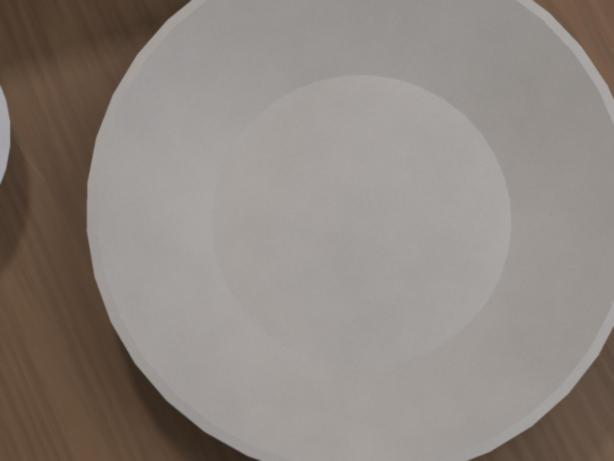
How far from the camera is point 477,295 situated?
1.716 feet

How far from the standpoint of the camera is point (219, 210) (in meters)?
0.530

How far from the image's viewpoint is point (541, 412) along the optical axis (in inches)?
19.46

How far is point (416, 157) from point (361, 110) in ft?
0.074

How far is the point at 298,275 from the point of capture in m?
0.525

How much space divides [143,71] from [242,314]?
0.079 m

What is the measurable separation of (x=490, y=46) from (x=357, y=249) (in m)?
0.074

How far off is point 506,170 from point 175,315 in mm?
111

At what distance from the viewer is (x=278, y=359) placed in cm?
51.7

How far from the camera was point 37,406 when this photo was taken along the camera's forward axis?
1.709 feet

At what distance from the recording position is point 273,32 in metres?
0.533

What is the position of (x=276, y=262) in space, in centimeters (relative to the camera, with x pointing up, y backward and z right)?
(-1.0, -52.6, -0.9)

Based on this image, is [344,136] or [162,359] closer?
[162,359]

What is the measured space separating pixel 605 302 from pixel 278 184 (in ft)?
0.347

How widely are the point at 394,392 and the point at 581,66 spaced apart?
0.112 m

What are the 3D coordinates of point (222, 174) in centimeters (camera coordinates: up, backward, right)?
(1.7, -53.2, -2.6)

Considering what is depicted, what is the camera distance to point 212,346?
1.681 feet

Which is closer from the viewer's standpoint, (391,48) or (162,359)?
(162,359)

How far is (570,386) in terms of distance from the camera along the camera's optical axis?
0.496m

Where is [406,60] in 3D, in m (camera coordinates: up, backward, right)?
(0.053, -0.537, 0.031)
